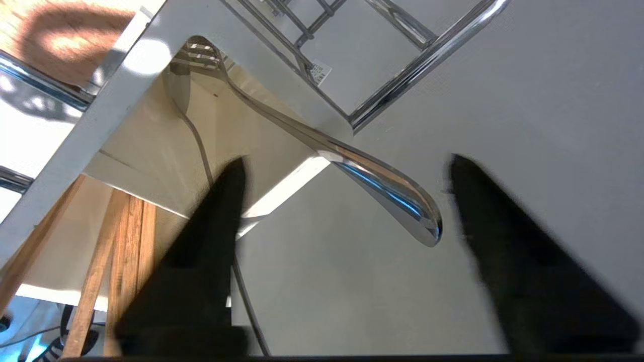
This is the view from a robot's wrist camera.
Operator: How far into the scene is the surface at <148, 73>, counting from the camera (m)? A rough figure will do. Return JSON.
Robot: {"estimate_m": 0.09}
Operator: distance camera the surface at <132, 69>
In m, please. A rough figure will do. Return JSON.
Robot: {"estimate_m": 0.09}
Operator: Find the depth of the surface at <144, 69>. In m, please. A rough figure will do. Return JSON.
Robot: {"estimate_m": 0.09}
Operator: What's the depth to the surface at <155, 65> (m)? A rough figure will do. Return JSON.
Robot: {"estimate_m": 0.09}
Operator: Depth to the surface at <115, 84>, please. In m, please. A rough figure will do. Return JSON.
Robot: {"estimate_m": 0.10}
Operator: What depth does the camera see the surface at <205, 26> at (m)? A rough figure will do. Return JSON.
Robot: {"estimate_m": 0.09}
